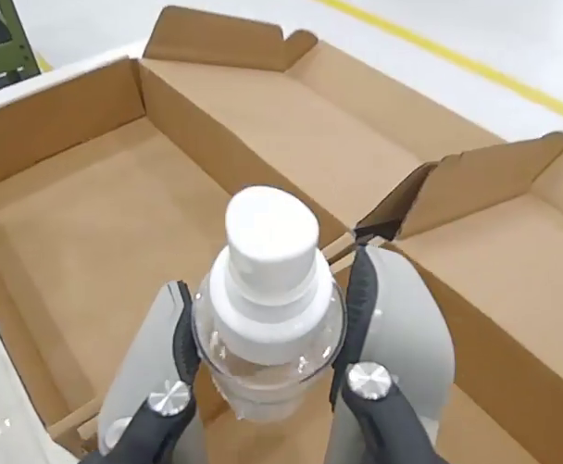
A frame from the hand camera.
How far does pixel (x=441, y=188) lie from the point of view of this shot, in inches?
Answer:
Close to 11.3 inches.
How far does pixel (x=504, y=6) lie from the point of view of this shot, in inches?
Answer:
Close to 86.5 inches.
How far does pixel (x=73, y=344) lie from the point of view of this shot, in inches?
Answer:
Close to 12.2 inches.
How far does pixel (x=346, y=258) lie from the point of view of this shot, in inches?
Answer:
Close to 10.8 inches.
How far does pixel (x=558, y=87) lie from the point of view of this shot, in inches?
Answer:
Close to 67.0 inches.
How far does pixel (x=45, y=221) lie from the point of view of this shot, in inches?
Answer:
Close to 15.6 inches.
